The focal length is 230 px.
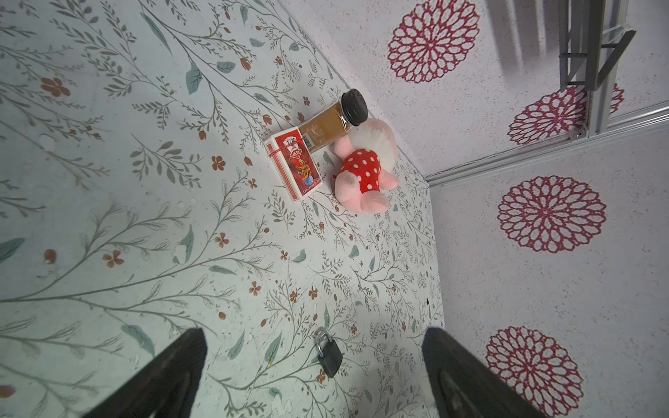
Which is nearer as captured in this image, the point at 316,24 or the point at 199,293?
the point at 199,293

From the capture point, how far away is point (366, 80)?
22.90 inches

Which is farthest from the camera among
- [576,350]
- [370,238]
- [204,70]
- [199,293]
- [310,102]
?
[576,350]

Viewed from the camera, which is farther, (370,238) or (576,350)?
(576,350)

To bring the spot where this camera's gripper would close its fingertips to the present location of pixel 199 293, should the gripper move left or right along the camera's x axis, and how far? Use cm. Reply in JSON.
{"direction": "left", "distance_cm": 10.6}

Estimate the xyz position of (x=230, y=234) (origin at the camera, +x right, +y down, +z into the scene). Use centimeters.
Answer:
(-9.0, 2.7, 25.2)

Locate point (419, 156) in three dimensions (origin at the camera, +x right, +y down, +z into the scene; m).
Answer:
(0.356, -0.163, 0.797)

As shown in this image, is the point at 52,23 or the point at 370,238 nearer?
the point at 52,23

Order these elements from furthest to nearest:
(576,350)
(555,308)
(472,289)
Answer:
(472,289) → (555,308) → (576,350)

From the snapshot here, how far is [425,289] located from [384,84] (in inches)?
19.86

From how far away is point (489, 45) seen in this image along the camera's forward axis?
0.48 metres

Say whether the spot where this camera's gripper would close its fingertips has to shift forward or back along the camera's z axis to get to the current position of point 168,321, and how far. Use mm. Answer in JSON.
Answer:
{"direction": "forward", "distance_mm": 102}

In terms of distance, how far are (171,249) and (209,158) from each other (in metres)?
0.10

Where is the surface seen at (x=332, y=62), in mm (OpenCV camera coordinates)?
(41, -311, 536)

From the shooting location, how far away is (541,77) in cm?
52.5

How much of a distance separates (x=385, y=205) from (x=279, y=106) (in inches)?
8.40

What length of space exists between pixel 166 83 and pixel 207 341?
0.24 meters

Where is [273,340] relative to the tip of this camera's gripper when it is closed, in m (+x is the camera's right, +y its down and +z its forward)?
(-0.045, 0.089, 0.168)

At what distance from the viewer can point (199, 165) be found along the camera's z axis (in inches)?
9.58

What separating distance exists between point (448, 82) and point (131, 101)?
2.062ft

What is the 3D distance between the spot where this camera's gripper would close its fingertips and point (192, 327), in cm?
16.4

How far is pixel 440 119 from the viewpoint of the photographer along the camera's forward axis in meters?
0.66

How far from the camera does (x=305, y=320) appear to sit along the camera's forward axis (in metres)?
0.30

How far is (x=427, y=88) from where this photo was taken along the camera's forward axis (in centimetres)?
58.2

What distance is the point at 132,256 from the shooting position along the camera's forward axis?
0.616 ft

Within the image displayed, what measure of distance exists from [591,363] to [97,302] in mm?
863

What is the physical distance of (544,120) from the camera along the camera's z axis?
2.032 ft
